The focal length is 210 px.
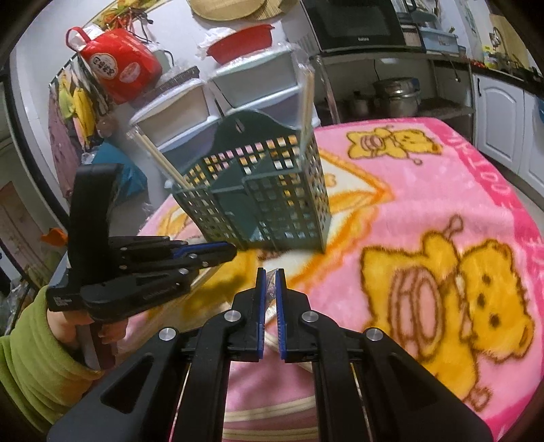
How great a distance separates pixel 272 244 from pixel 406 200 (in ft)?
0.611

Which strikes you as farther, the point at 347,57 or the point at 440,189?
the point at 347,57

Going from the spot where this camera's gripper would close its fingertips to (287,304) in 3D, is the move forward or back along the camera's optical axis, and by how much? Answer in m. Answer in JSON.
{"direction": "back", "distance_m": 0.037}

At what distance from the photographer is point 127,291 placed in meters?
0.107

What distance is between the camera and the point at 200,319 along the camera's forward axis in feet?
0.712

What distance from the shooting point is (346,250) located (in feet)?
0.727

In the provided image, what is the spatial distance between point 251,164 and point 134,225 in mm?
1219

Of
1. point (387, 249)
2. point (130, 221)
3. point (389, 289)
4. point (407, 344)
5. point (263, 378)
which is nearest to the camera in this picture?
point (407, 344)

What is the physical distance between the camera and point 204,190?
228mm

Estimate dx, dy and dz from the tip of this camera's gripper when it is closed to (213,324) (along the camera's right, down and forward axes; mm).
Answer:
(-24, 4, -54)

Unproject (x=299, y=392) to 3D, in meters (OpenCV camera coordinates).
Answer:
(0.024, 0.137, 0.128)

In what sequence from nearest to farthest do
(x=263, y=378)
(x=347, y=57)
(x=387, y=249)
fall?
(x=263, y=378) < (x=387, y=249) < (x=347, y=57)

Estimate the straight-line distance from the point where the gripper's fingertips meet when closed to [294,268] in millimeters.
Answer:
105

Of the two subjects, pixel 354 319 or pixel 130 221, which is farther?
pixel 130 221

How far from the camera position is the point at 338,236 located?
0.788 ft

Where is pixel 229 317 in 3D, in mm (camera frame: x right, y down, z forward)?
(-17, 39, 80)

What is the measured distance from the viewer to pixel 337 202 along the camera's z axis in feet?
0.941

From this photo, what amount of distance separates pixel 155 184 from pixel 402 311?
130.3 centimetres

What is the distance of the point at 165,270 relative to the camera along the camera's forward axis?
5.65 inches

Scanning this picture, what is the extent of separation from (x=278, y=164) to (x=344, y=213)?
106mm

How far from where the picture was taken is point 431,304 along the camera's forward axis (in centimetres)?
13.6

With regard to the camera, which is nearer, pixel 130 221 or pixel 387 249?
pixel 387 249

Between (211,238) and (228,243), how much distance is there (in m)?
0.104

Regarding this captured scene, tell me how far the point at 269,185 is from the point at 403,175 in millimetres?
232

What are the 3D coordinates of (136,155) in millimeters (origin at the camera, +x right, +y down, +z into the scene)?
(-767, -394, 977)

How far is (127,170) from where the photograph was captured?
2.975ft

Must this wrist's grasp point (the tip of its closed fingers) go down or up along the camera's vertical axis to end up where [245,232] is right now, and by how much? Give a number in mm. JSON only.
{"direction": "up", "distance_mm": 26}
